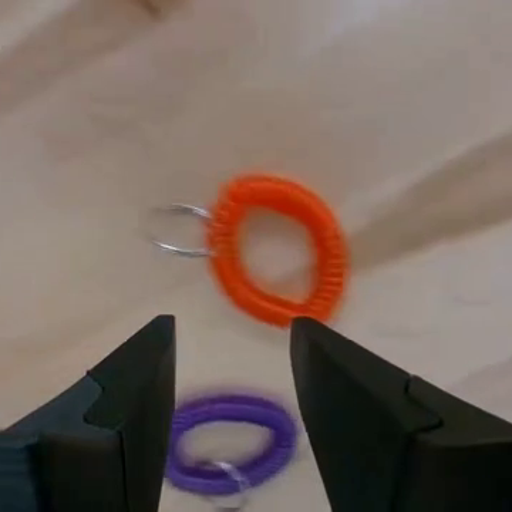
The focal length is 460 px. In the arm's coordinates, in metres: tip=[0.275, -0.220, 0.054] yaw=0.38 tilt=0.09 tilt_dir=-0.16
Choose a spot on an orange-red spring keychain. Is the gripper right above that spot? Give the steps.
Orange-red spring keychain: at (256, 191)
Going straight down, the gripper lands at: (216, 254)
Error right in the image ≈ 0.013 m
Error up in the image ≈ 0.022 m
Image right, in the arm's axes = (cos(yaw), sin(yaw)) = (cos(0.38), sin(0.38)) = (0.929, 0.371)
Image up, in the arm's axes = (-sin(yaw), cos(yaw)) = (-0.371, 0.929)
Move = error right × image right + error up × image up = 0.013 × (0.929, 0.371) + 0.022 × (-0.371, 0.929) = (0.004, 0.025) m
Goal = tip + move = (0.275, -0.220) + (0.004, 0.025) = (0.279, -0.195) m
Length of the move = √(0.004² + 0.025²) = 0.025 m
Lined up (within 0.02 m)? 0.025 ≥ 0.02, so no
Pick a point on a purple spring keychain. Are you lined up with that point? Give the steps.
Purple spring keychain: at (199, 478)
Going straight down, the gripper lands at: (216, 254)
Error right in the image ≈ -0.006 m
Error up in the image ≈ -0.107 m
Image right, in the arm's axes = (cos(yaw), sin(yaw)) = (cos(0.38), sin(0.38)) = (0.929, 0.371)
Image up, in the arm's axes = (-sin(yaw), cos(yaw)) = (-0.371, 0.929)
Move = error right × image right + error up × image up = -0.006 × (0.929, 0.371) + (-0.107) × (-0.371, 0.929) = (0.034, -0.102) m
Goal = tip + move = (0.275, -0.220) + (0.034, -0.102) = (0.309, -0.322) m
Length of the move = √(0.034² + (-0.102)²) = 0.108 m
Lined up (within 0.02 m)? 0.108 ≥ 0.02, so no
